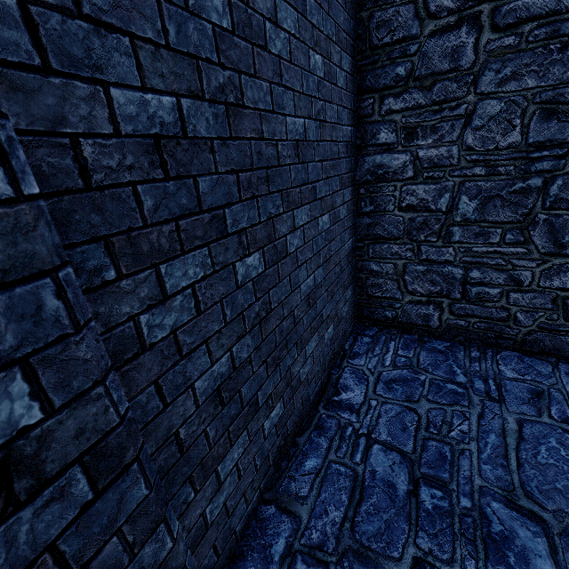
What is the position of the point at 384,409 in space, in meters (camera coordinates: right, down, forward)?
(1.20, 1.50, 3.42)

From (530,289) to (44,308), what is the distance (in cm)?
491

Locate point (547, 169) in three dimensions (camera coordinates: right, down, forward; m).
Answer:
(2.99, -1.31, 3.23)

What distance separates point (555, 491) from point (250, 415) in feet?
8.93

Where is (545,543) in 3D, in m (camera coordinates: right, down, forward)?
(1.97, 1.96, 2.15)

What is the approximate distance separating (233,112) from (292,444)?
315cm

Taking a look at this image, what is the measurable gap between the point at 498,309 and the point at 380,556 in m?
3.41

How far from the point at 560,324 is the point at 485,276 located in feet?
3.54

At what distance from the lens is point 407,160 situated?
3842mm

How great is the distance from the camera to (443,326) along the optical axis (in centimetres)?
449

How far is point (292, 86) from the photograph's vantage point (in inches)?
92.5

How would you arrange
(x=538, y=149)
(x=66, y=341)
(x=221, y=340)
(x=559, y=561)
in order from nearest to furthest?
(x=66, y=341)
(x=221, y=340)
(x=559, y=561)
(x=538, y=149)

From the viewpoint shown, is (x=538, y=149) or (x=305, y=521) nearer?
(x=305, y=521)

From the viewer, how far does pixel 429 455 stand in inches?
112

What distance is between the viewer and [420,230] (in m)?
4.11

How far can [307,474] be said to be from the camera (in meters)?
2.81

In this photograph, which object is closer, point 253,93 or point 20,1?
point 20,1

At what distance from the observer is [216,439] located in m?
1.95

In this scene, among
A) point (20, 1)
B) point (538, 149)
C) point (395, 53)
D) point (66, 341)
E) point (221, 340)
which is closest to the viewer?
point (66, 341)

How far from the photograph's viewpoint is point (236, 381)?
6.84 feet

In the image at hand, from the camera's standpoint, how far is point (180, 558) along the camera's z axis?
4.33ft

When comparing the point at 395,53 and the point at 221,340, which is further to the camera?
the point at 395,53

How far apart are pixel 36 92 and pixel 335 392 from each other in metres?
3.79
